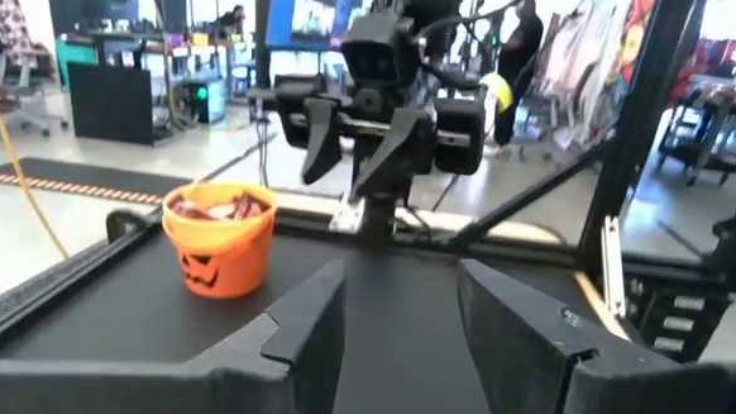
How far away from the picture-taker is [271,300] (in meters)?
0.54

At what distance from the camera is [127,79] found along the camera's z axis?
3809mm

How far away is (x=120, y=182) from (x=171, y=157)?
69.4 cm

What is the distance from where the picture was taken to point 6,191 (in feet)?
8.93

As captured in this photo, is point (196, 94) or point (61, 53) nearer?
point (61, 53)

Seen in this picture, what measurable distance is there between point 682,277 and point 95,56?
4791 millimetres

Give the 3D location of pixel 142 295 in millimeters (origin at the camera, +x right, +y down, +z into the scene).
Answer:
(-293, 115, 525)

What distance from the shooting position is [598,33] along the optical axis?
4436 mm

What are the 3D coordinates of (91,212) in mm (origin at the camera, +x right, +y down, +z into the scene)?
(-1749, 32, 2562)

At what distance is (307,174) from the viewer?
322 mm

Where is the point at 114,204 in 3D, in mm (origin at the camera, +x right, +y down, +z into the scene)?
(-1682, -16, 2689)

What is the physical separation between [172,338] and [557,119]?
5.12 metres

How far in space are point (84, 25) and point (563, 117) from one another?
5124 mm

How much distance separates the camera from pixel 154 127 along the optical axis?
4.05 meters

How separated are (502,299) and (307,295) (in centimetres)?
3.8

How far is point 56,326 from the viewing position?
45.9cm

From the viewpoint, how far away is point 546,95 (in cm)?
498.0

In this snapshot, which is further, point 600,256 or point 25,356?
point 600,256

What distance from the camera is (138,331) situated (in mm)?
464

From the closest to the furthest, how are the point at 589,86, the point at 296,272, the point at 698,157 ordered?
the point at 296,272, the point at 698,157, the point at 589,86

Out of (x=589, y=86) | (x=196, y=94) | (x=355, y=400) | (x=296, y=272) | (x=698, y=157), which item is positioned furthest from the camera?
(x=196, y=94)

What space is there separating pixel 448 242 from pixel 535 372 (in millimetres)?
639

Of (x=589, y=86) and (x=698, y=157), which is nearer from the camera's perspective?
(x=698, y=157)
